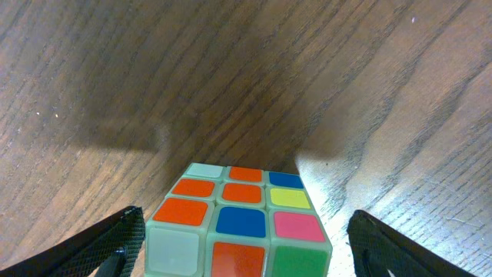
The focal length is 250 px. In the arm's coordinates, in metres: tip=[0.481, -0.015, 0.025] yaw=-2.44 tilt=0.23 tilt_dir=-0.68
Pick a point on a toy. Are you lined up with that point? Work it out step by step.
Toy: at (234, 226)
Spot straight below the gripper: (243, 229)
Offset right in the picture ≈ -0.002 m
Offset up in the picture ≈ 0.012 m
Picture right, in the arm's axes = (cos(yaw), sin(yaw)) = (cos(-2.44), sin(-2.44)) = (-0.764, -0.645)
Picture up, in the arm's axes = (-sin(yaw), cos(yaw)) = (0.645, -0.764)
Move = offset right × picture right + offset up × picture up = -0.002 × (-0.764, -0.645) + 0.012 × (0.645, -0.764) = (0.009, -0.008) m
Target = tip + move = (0.481, -0.015) + (0.009, -0.008) = (0.490, -0.023) m
Distance to move = √(0.009² + (-0.008)²) = 0.012 m
Lined up (within 0.02 m)? 0.012 < 0.02, so yes
